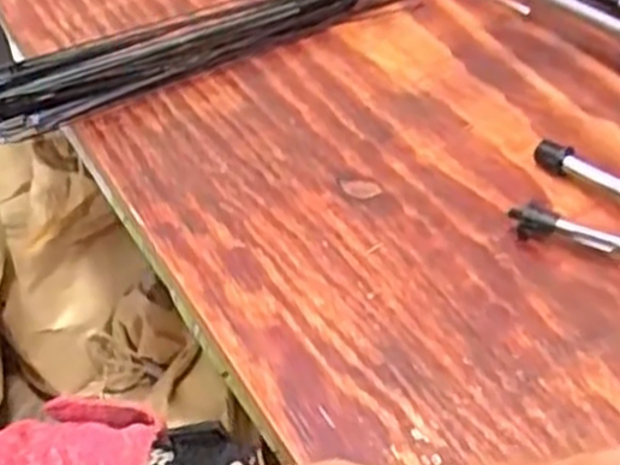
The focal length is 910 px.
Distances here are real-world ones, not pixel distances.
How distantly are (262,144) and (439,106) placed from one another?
0.115 metres

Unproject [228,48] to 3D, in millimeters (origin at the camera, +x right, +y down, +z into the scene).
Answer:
(-55, -122, 614)

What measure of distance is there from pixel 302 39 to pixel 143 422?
36.0 cm

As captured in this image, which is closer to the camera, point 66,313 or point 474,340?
point 474,340

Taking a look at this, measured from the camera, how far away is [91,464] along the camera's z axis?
0.997ft

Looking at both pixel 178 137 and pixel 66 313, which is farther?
pixel 66 313

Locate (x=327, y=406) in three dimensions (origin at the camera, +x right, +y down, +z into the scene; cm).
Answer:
(0.8, 8.0, 41.6)

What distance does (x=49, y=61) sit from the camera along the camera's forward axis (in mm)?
552

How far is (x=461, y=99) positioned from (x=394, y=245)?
13.9 centimetres

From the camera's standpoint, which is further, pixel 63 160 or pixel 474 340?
pixel 63 160

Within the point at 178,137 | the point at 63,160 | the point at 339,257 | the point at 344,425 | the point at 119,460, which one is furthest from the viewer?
the point at 63,160

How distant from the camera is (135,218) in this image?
0.512 m

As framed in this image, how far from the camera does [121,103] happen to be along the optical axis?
57.6 centimetres

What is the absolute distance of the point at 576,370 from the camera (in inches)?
17.27

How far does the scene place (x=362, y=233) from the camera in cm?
49.8

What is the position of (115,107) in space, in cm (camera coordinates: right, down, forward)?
(-12.3, -7.9, 57.3)

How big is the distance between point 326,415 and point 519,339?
10.4 centimetres

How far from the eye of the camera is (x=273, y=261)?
0.480 metres

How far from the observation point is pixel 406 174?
531 millimetres

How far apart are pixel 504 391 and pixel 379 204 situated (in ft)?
0.438

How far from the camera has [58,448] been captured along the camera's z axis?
0.310 meters

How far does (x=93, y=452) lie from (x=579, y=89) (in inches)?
16.29

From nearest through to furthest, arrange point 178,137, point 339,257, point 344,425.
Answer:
point 344,425
point 339,257
point 178,137
